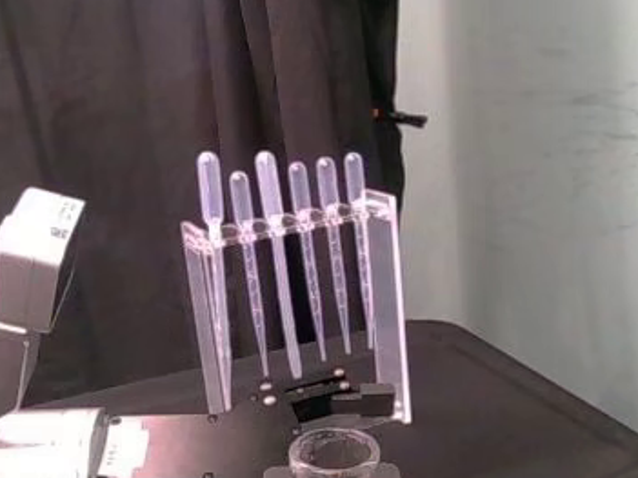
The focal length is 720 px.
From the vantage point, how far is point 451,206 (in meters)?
1.36

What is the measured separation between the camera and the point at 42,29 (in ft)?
3.71

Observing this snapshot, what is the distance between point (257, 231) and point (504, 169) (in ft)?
2.39

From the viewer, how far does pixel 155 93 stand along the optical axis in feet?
3.79

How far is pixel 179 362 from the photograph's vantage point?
1.30 metres

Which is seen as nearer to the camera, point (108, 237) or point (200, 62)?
point (200, 62)

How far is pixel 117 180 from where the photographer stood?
3.958ft

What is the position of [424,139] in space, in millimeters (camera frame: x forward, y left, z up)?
(1408, -204, 195)

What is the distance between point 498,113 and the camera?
1151 mm

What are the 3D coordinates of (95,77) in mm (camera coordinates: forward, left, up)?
(1159, 368, 266)

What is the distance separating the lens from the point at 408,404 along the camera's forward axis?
0.61 metres

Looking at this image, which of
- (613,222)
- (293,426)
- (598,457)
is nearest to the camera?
(293,426)

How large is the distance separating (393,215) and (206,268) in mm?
151

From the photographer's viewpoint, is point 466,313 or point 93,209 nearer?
point 93,209

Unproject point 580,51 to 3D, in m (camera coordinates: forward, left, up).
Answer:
(0.946, -0.341, 0.245)

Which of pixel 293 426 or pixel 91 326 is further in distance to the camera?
pixel 91 326

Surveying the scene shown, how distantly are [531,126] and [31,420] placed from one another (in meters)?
0.90

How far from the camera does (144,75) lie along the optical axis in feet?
3.81

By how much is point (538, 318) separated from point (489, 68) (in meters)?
0.41

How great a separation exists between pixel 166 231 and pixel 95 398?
0.55 metres

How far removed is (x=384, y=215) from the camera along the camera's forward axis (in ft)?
1.85

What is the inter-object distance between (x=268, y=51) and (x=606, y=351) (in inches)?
24.65

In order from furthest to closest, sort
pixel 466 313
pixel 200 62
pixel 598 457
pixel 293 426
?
pixel 466 313 → pixel 200 62 → pixel 598 457 → pixel 293 426
